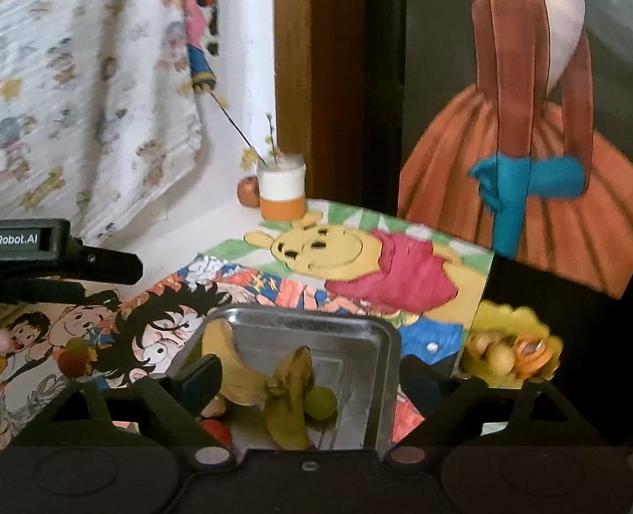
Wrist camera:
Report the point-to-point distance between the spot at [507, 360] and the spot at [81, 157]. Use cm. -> I get 72.9 cm.
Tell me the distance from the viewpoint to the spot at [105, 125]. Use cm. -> Somewhere near 37.6 cm.
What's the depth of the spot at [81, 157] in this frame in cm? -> It's about 34.9 cm away.
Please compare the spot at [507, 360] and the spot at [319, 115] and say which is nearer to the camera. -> The spot at [507, 360] is in front.
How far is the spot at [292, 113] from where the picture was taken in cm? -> The spot at [292, 113] sits about 56.3 cm away.
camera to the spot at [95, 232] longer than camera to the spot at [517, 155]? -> no
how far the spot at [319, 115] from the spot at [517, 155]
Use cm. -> Around 39.1 cm.
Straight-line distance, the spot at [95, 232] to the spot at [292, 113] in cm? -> ~38.6 cm
